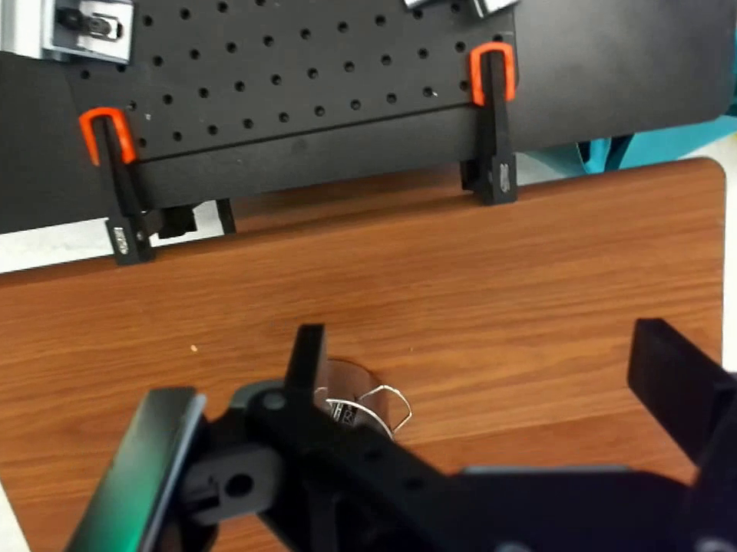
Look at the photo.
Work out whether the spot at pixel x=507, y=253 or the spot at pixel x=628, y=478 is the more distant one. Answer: spot at pixel x=507, y=253
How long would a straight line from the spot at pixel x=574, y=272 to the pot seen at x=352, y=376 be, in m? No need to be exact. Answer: 0.19
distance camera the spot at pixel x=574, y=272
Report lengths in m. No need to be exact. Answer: 0.42
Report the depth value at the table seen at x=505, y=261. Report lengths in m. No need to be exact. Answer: 0.42
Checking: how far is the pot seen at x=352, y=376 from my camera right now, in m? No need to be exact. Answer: 0.43
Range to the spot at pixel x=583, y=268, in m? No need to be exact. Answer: 0.42
